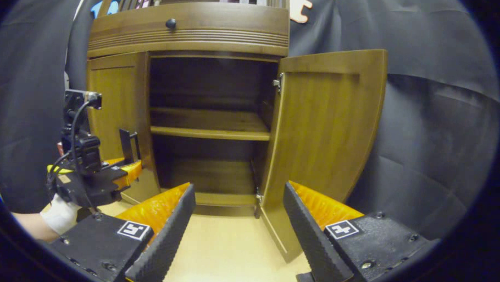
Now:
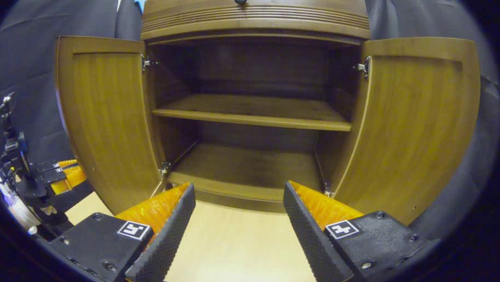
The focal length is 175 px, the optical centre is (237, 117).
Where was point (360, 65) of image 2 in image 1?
[275, 81]
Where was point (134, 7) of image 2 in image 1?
[89, 17]
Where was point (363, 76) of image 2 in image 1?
[277, 91]
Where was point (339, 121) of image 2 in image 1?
[260, 132]
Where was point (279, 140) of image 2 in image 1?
[216, 149]
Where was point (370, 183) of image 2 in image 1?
hidden
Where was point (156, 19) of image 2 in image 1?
[100, 39]
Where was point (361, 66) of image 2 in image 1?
[276, 82]
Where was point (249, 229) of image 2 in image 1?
[193, 232]
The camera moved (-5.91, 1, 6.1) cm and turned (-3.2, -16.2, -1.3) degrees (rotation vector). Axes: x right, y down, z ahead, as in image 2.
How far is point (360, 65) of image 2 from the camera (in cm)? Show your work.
Same point in image 1: (275, 81)
Lens distortion: too large to triangulate
Depth ≈ 29.0 cm
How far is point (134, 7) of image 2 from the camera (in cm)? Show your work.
Same point in image 1: (89, 17)
Lens distortion: too large to triangulate
Depth ≈ 92.2 cm
